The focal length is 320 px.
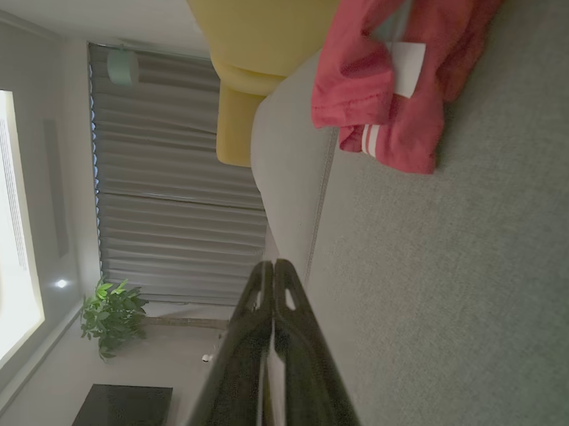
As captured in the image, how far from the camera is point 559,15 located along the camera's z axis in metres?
0.136

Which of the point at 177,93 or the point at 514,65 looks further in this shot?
the point at 177,93

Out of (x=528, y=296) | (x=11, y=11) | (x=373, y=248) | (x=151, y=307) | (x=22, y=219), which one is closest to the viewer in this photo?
(x=528, y=296)

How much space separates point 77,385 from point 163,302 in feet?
5.102

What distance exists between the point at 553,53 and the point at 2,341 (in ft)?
11.871

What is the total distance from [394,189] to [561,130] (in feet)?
0.368

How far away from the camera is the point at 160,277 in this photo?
4.037 m

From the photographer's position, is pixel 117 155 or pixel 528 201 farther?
pixel 117 155

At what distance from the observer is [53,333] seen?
3218 mm

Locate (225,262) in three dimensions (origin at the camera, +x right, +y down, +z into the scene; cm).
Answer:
(-78.2, 65.4, 410.6)

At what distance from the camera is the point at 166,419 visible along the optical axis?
2.381 meters

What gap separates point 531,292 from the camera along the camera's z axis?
0.422 feet

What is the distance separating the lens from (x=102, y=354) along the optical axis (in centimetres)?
298.5

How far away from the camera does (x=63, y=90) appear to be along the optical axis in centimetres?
324.3

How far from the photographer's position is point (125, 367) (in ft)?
9.608

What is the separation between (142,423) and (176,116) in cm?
299.9

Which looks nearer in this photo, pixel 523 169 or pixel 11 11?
pixel 523 169

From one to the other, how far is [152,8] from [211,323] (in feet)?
9.786

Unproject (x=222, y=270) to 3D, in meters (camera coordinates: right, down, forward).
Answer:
(-0.825, 0.773, 4.143)

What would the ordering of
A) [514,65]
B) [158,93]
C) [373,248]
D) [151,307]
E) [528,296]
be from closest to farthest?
[528,296] < [514,65] < [373,248] < [158,93] < [151,307]

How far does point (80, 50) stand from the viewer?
3.172 metres

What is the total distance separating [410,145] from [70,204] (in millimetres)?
4245

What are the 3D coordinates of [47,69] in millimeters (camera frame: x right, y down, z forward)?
(-2290, -1391, 3027)
